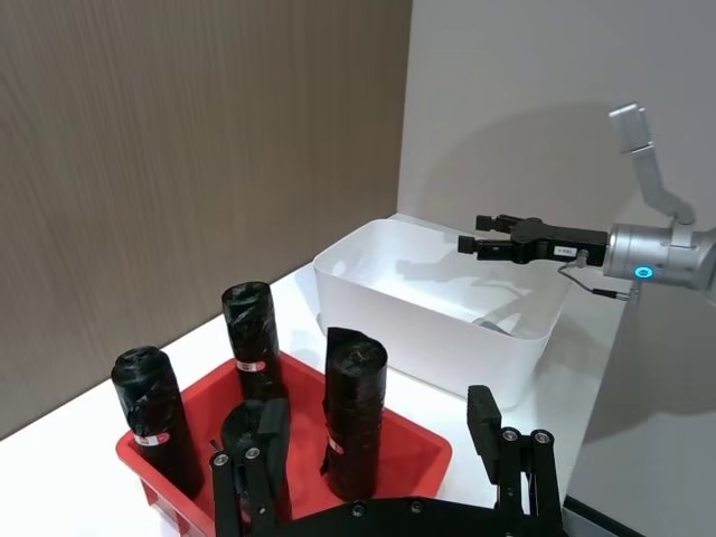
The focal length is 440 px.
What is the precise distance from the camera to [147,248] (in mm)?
527

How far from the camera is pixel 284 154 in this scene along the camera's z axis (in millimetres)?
668

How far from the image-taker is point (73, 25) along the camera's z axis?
396 mm

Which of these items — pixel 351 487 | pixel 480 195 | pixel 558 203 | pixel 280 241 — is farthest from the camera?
pixel 480 195

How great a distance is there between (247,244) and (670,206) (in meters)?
0.526

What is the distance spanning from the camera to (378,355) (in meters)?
0.340

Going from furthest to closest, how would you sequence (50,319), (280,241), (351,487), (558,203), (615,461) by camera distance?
(615,461) > (558,203) > (280,241) > (50,319) > (351,487)

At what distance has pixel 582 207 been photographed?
77.3cm

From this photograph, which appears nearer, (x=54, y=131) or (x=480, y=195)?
(x=54, y=131)

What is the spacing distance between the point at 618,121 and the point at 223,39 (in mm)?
440

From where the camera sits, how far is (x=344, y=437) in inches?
14.01

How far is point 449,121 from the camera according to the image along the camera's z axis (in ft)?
2.826

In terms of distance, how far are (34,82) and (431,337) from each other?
1.485 ft

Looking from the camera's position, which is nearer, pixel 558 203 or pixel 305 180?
pixel 305 180

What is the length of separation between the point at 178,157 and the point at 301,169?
0.735ft

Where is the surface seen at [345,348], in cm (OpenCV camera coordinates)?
(-1.2, 6.7, 34.7)

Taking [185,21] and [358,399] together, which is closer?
[358,399]

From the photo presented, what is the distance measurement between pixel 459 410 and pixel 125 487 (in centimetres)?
35.1

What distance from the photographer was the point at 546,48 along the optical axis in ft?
2.346

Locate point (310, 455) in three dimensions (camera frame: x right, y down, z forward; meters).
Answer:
(-0.050, 0.195, 0.442)

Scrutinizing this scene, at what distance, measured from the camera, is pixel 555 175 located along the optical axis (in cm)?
77.9

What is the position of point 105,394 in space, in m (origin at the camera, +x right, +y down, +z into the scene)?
(-0.302, 0.156, 0.518)

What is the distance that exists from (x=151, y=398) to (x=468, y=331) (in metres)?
0.298
